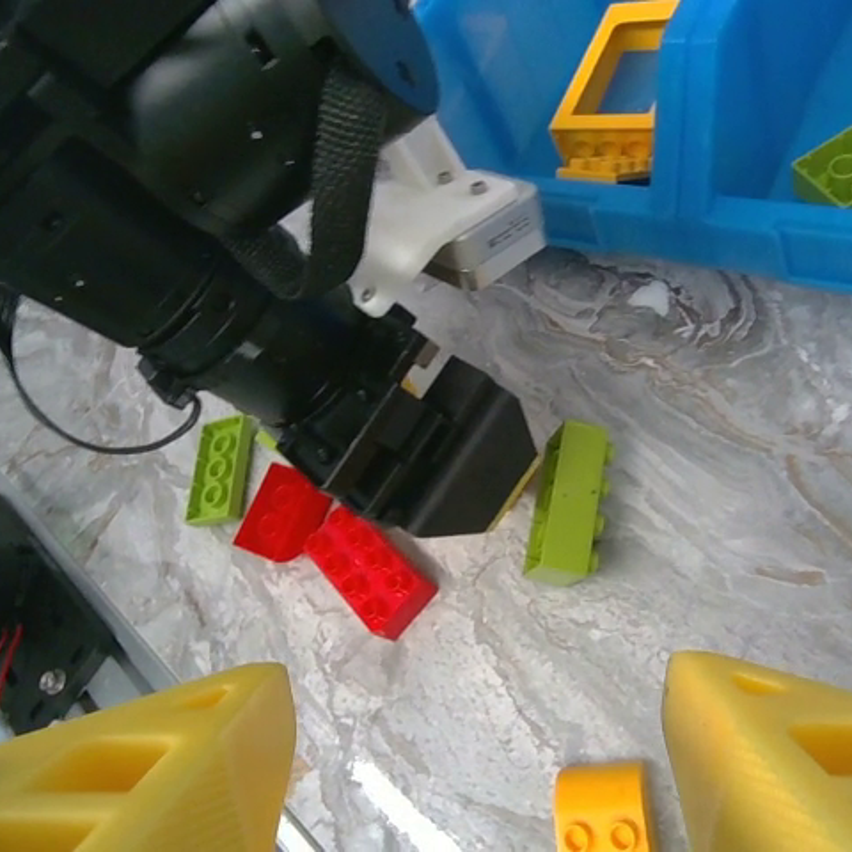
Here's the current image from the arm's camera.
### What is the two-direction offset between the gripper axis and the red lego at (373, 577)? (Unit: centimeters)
left 4.4 and down 12.5

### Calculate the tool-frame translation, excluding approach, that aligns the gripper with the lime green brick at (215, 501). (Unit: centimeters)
left 14.2 and down 13.0

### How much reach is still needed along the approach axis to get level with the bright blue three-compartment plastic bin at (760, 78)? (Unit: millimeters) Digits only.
252

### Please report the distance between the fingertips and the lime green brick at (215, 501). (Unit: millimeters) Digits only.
326

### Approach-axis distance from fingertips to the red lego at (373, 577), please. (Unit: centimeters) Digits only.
18.7

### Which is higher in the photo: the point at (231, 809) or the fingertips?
the fingertips

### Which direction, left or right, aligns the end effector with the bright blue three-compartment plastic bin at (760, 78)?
right

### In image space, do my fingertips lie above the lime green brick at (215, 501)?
no

